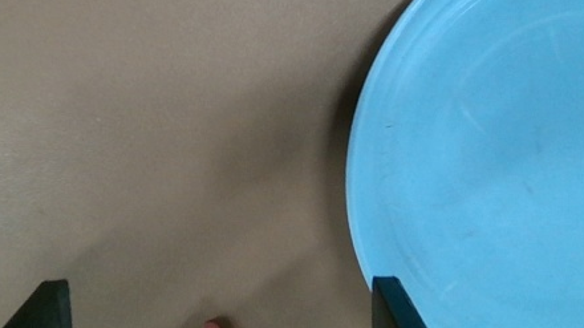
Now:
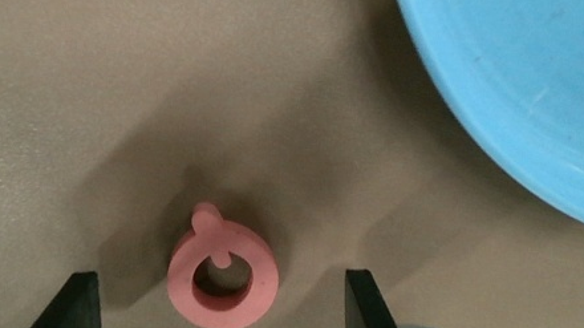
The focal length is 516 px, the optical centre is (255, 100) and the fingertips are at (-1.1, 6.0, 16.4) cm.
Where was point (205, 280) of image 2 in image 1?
out of view
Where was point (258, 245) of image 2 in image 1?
out of view
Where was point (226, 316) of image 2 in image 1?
out of view
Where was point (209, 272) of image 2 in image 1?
out of view
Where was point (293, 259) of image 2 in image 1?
out of view
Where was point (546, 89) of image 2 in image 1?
[455, 283]
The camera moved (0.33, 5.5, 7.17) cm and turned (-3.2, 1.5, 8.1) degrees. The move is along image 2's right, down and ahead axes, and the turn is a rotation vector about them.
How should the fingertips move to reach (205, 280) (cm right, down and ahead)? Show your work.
Match in image 1: out of view, so can't triangulate
Estimated depth ≈ 15.9 cm
Right of the camera = (x − centre x) × depth / focal length = (205 − 255) × 15.9 / 516 = -1.5 cm
Down from the camera = (y − centre y) × depth / focal length = (280 − 100) × 15.9 / 516 = 5.5 cm
Offset = (right, down, depth) − fingertips = (-1.5, 5.5, 15.9) − (-1.1, 6.0, 16.4) = (-0.4, -0.5, -0.5) cm
If I closed now, would that point be between the fingertips? yes
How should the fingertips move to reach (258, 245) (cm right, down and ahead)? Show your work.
Match in image 1: out of view, so can't triangulate
Estimated depth ≈ 15.0 cm
Right of the camera = (x − centre x) × depth / focal length = (258 − 255) × 15.0 / 516 = 0.1 cm
Down from the camera = (y − centre y) × depth / focal length = (245 − 100) × 15.0 / 516 = 4.2 cm
Offset = (right, down, depth) − fingertips = (0.1, 4.2, 15.0) − (-1.1, 6.0, 16.4) = (1.2, -1.8, -1.4) cm
If I closed now, would that point be between the fingertips? no
